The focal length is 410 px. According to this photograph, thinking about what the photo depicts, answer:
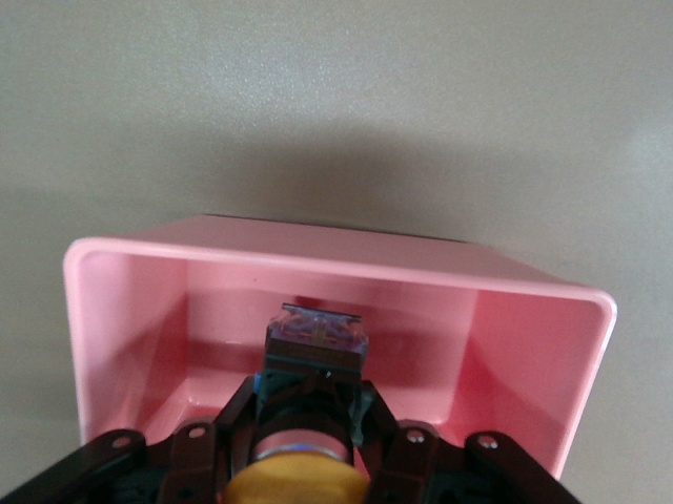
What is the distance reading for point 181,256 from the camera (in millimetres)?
104

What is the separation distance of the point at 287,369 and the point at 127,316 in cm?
5.3

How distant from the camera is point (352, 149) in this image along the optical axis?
0.164 m

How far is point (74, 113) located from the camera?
0.510 ft

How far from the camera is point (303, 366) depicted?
5.34 inches

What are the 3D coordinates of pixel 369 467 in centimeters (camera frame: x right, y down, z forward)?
(0.7, 5.1, 9.6)

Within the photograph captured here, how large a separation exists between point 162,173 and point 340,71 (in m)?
0.081

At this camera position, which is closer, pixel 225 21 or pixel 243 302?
pixel 225 21

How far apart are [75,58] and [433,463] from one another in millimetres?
182

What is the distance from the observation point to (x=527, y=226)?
0.577 ft

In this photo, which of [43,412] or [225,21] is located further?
[43,412]

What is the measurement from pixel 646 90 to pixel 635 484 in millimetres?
204

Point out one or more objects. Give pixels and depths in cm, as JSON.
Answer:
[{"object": "pink box", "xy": [315, 263], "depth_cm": 10.6}, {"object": "yellow button", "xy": [299, 484], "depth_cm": 8.9}]

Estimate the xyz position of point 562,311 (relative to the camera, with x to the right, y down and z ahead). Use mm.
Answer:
(70, 18, 127)

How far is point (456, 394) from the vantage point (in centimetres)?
19.5

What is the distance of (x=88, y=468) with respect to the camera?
0.097 meters

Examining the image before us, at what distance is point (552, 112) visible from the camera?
0.163m

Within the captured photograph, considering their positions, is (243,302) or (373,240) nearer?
(373,240)
